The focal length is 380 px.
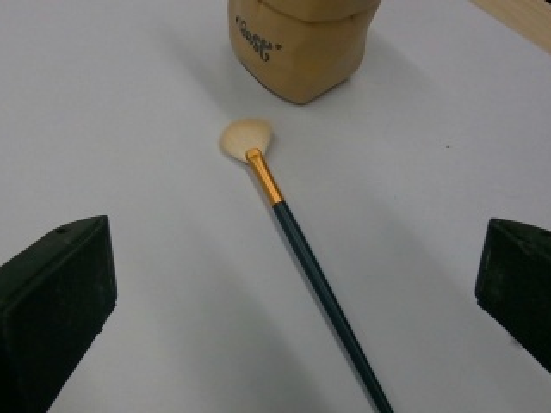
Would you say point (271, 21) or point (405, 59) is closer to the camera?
point (271, 21)

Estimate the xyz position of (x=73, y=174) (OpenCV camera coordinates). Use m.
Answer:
(-0.108, -0.017, 0.195)

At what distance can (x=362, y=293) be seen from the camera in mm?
180

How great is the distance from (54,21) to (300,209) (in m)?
0.213

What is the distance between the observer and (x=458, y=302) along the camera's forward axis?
18.2 cm

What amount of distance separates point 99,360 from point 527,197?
0.768 feet

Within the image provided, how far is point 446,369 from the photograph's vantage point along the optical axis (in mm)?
168

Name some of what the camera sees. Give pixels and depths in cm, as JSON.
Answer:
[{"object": "pot", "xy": [303, 45], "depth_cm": 18.9}, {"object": "brush", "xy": [303, 250], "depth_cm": 18.0}]

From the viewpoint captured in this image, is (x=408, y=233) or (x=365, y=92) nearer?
(x=408, y=233)

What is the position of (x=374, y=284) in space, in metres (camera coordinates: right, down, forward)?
(0.048, 0.038, 0.182)

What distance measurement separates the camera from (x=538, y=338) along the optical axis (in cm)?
7.9

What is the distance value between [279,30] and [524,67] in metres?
0.183

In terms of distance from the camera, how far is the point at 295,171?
0.682 ft

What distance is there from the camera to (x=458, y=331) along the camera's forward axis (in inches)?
6.92

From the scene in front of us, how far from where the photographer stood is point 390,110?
0.233 metres

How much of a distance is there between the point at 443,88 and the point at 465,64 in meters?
0.031

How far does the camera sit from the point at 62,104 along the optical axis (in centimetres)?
21.6

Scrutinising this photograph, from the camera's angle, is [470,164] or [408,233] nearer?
[408,233]
